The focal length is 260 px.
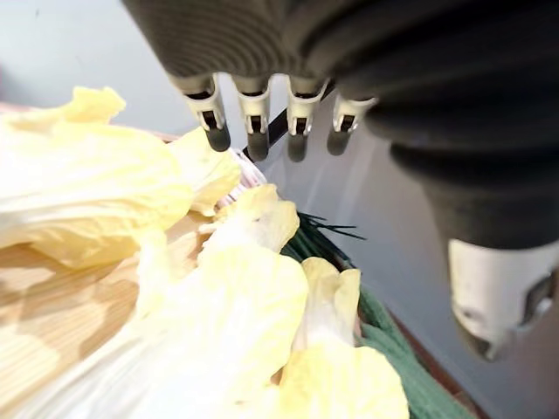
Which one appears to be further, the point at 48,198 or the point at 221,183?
the point at 221,183

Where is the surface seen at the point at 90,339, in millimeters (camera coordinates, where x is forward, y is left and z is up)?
(137, 103, -63)

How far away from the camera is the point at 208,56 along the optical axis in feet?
0.233

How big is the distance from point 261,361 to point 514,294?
12.0 cm

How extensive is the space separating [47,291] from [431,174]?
0.609ft

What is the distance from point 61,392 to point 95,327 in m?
0.046

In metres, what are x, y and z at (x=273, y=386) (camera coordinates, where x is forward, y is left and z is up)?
(0.158, 0.008, -0.101)

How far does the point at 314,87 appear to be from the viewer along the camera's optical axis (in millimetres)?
99

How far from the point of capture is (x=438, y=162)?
67mm

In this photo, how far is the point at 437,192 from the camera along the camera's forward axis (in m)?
0.073

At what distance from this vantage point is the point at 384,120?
0.222 feet

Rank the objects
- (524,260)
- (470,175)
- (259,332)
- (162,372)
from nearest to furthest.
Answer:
1. (470,175)
2. (524,260)
3. (162,372)
4. (259,332)

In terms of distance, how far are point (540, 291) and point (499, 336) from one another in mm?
34

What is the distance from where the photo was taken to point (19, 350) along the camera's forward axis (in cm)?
11.5

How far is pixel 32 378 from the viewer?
4.41 inches

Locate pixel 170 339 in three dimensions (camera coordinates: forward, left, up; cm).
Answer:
(12.7, 5.6, -5.8)

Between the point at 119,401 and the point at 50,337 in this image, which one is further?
the point at 50,337

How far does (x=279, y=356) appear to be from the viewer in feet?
0.492

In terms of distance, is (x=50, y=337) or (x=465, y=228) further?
(x=50, y=337)

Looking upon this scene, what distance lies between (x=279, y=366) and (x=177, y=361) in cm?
6.1

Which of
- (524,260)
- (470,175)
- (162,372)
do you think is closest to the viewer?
(470,175)

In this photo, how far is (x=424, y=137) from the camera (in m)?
0.062
